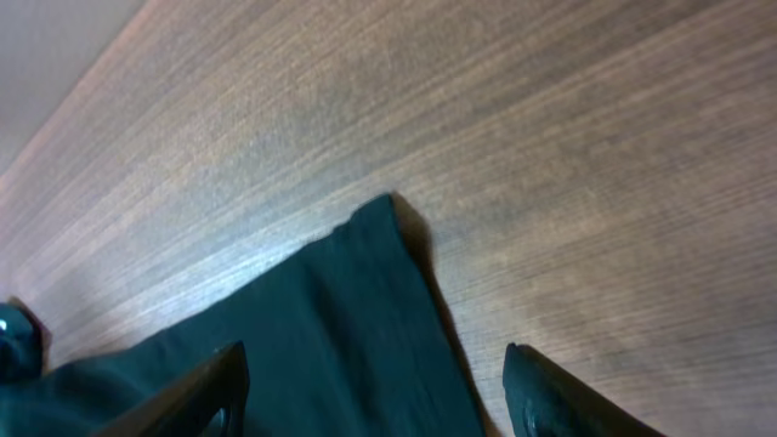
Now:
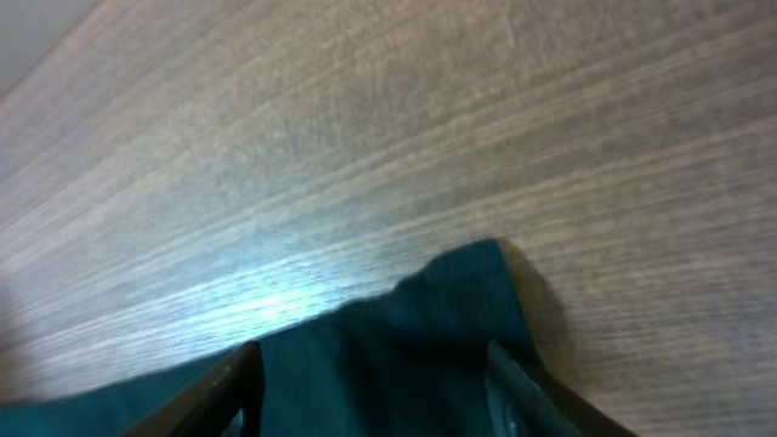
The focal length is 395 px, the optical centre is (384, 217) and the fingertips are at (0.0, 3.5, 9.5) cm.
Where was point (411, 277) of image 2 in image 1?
[342, 225]
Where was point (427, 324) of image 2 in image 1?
[350, 250]
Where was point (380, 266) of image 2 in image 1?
[324, 222]
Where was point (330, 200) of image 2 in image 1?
[290, 184]
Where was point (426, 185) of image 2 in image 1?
[346, 165]
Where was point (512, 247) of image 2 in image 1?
[399, 195]
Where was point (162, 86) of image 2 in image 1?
[164, 115]
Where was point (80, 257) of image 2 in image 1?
[119, 253]
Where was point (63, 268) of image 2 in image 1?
[107, 263]
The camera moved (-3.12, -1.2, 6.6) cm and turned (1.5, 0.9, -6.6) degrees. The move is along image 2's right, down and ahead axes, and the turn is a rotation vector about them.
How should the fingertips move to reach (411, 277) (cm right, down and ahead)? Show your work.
Match in image 1: (342, 225)
Lens distortion: small
Corrected for the turn = (342, 225) rotated by (-1.5, -0.9, 6.6) degrees = (334, 230)
Parallax in x = 334 - 411 = -77 px
Pixels from centre = 334 - 384 = -50 px
Depth = (focal length * move right - pixels from centre * move ahead) / parallax = (395 * (-3.12) - (-50) * 6.6) / (-77) = (-1232.4 - (-330)) / (-77) = -902.4 / (-77) = 11.7 cm
Right of the camera = (x - centre x) * depth / focal length = (411 - 384) * 11.7 / 395 = 0.8 cm
Down from the camera = (y - centre y) * depth / focal length = (277 - 217) * 11.7 / 395 = 1.8 cm
From the fingertips = (right, down, depth) - fingertips = (0.8, 1.8, 11.7) - (0.0, 3.5, 9.5) = (0.8, -1.7, 2.2) cm
Would the fingertips close on that exact spot? no
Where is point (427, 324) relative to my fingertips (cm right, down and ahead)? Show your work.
Match in image 1: (350, 250)
Lens distortion: small
Corrected for the turn = (350, 250) rotated by (-1.5, -0.9, 6.6) degrees = (339, 256)
Parallax in x = 339 - 427 = -88 px
Pixels from centre = 339 - 384 = -45 px
Depth = (focal length * move right - pixels from centre * move ahead) / parallax = (395 * (-3.12) - (-45) * 6.6) / (-88) = (-1232.4 - (-297)) / (-88) = -935.4 / (-88) = 10.6 cm
Right of the camera = (x - centre x) * depth / focal length = (427 - 384) * 10.6 / 395 = 1.2 cm
Down from the camera = (y - centre y) * depth / focal length = (324 - 217) * 10.6 / 395 = 2.9 cm
From the fingertips = (right, down, depth) - fingertips = (1.2, 2.9, 10.6) - (0.0, 3.5, 9.5) = (1.2, -0.6, 1.1) cm
Would the fingertips close on that exact spot? maybe
